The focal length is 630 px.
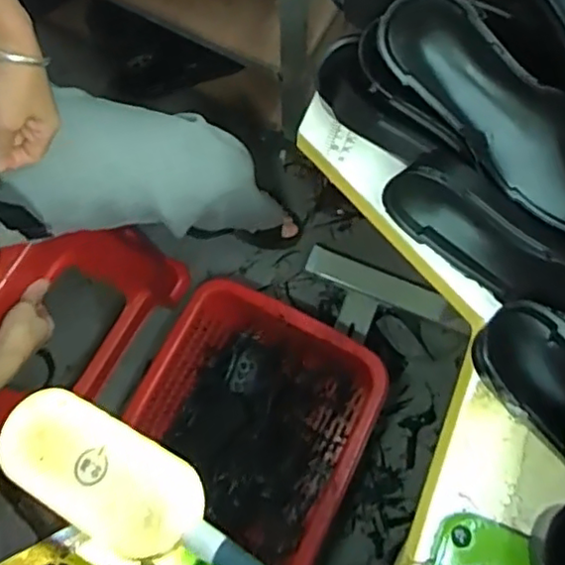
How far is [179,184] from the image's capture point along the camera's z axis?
709mm

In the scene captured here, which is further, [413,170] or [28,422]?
[413,170]

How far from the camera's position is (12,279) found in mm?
753

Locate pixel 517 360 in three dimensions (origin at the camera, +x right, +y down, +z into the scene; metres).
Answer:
(0.178, 0.055, 0.492)

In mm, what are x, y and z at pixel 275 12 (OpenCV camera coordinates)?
(-12, -431, 945)

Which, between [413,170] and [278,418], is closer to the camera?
[413,170]

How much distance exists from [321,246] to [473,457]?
73.7 centimetres

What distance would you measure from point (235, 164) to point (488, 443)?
0.43m

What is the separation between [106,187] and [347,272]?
62.1cm

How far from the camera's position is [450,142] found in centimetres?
47.8

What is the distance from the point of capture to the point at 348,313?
3.888 ft

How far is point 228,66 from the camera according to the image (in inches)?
42.84

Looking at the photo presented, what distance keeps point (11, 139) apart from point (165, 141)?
0.609ft

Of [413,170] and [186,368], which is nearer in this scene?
[413,170]

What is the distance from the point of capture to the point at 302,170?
1261 millimetres

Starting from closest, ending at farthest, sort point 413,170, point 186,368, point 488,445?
1. point 413,170
2. point 488,445
3. point 186,368

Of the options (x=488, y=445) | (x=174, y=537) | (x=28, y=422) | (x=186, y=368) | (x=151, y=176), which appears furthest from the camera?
(x=186, y=368)

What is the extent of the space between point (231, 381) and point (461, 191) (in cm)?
78.3

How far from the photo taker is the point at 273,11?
0.95 meters

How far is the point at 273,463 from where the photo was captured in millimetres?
1143

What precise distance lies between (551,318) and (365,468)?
0.72 meters

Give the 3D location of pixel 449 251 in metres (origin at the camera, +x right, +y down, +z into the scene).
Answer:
(0.135, -0.028, 0.511)

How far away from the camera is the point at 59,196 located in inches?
24.94
